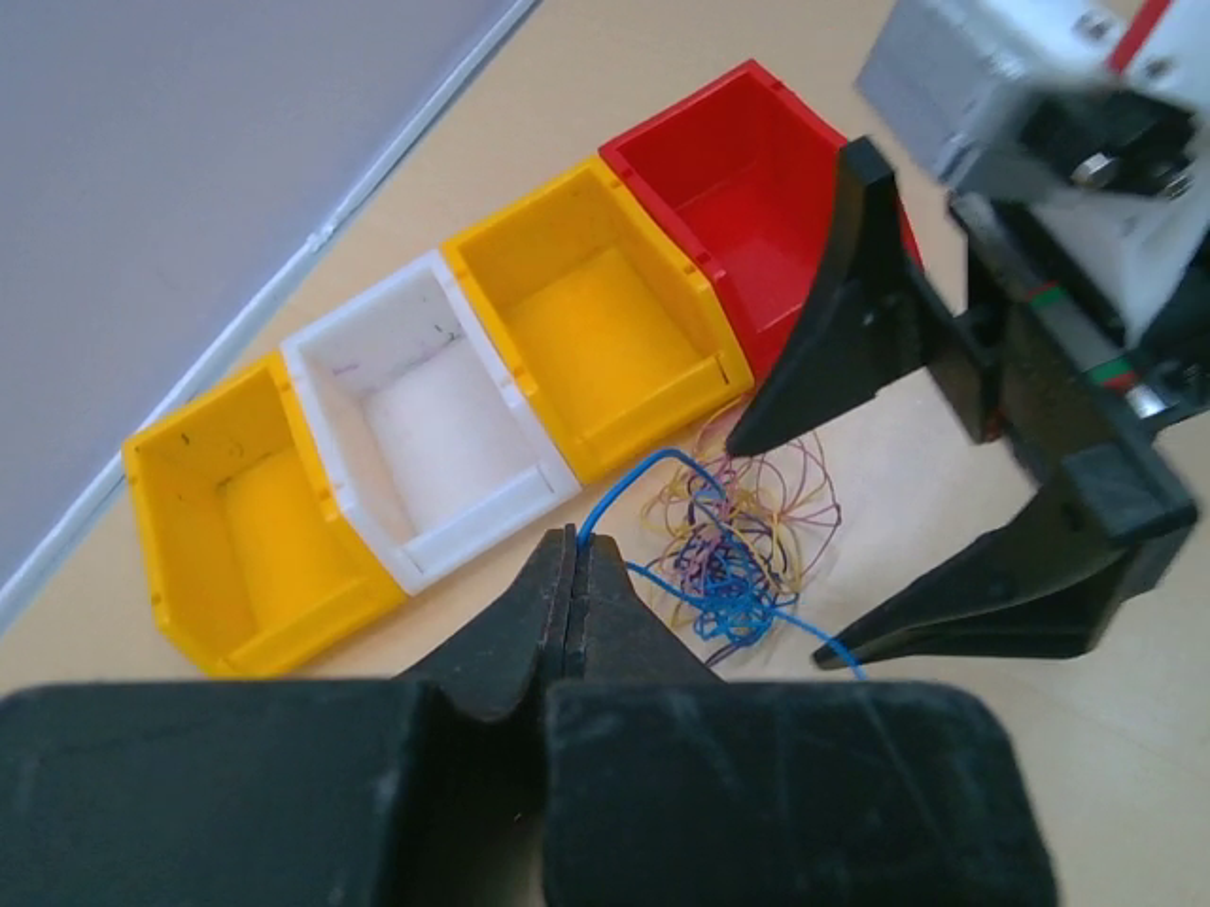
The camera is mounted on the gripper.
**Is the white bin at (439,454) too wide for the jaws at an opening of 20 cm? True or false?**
false

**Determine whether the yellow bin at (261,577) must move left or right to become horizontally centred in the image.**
right

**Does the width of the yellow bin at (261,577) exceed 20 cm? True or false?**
false

